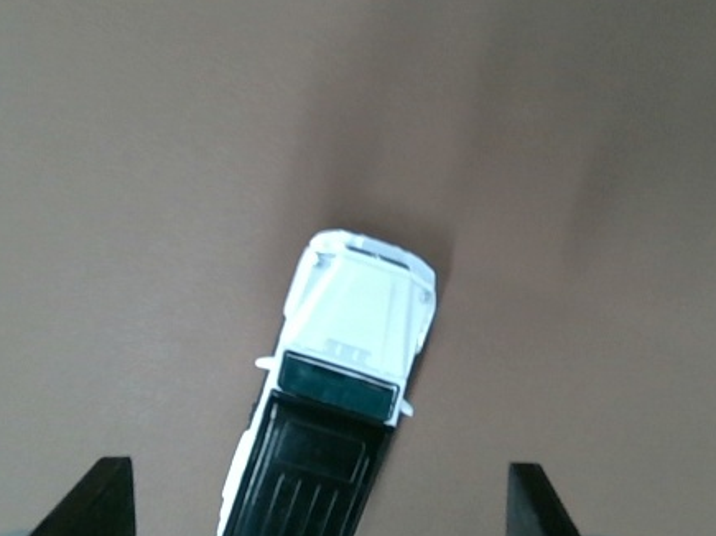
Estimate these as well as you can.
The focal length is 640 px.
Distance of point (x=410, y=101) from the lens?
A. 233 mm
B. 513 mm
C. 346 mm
A. 233 mm
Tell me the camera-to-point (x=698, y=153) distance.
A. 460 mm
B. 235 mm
B. 235 mm
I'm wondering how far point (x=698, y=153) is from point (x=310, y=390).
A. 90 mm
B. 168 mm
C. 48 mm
B. 168 mm
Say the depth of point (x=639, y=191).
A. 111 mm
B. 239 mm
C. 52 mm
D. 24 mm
B. 239 mm
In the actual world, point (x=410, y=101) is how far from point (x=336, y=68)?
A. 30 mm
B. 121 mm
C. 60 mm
A. 30 mm
